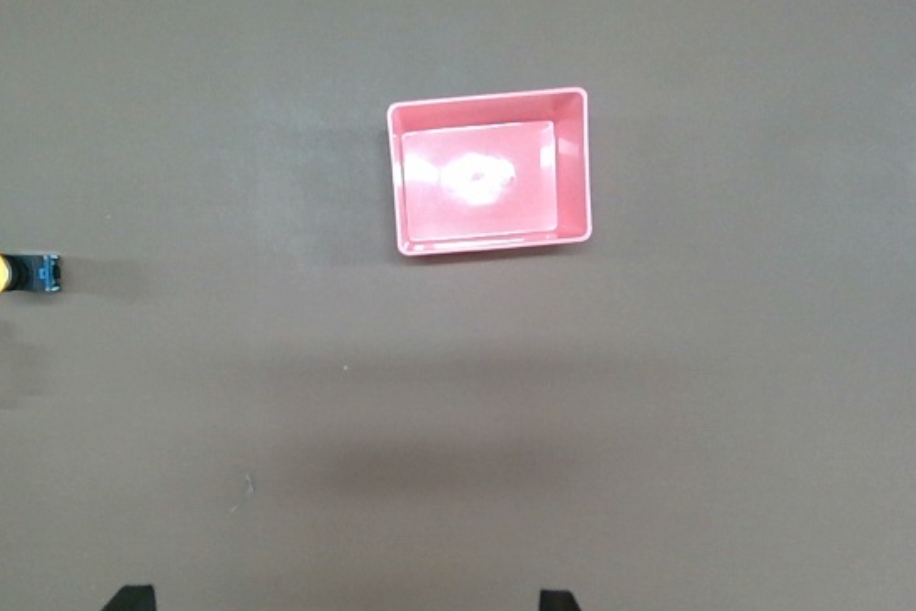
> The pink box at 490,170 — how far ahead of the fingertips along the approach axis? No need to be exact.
39 centimetres
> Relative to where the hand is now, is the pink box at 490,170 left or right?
right
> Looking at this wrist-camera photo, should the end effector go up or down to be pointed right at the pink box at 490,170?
up
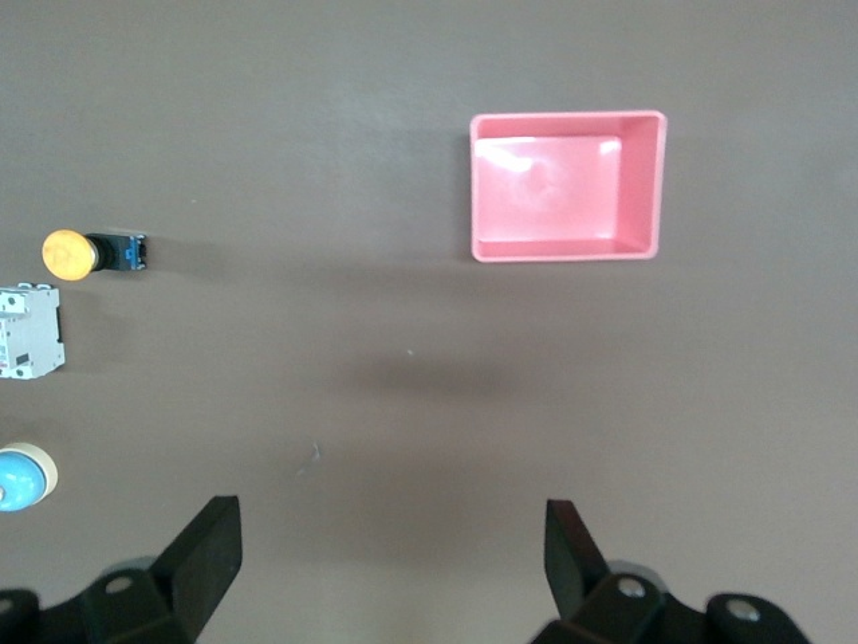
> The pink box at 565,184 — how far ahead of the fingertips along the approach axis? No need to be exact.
31 centimetres
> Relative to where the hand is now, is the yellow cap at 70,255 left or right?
left
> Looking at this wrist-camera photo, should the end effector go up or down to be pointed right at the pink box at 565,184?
up
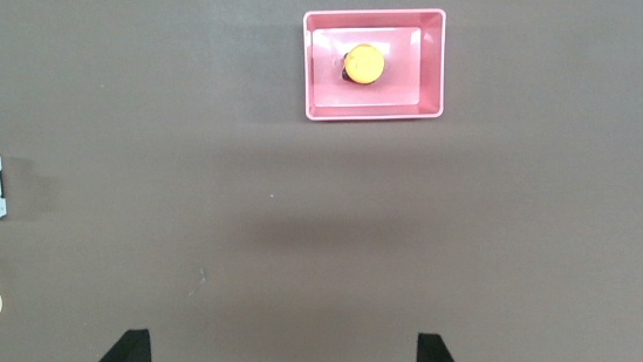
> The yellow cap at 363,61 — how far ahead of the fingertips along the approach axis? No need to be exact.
30 centimetres
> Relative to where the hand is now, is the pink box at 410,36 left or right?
right
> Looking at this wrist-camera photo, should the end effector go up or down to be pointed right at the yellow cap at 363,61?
up
